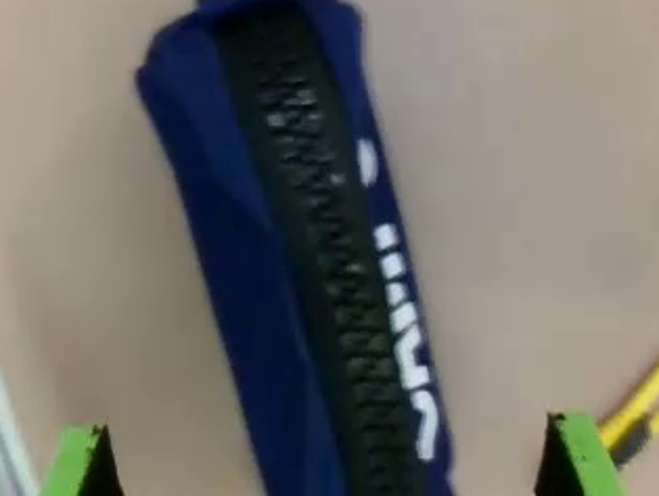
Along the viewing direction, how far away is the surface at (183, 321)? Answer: 30.2cm
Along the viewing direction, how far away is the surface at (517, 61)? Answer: 29.1cm
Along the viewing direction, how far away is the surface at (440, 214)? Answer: 30.2cm
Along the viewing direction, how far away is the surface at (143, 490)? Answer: 31.8cm
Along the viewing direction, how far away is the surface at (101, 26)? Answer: 27.2cm
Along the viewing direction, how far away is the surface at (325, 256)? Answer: 20.7cm
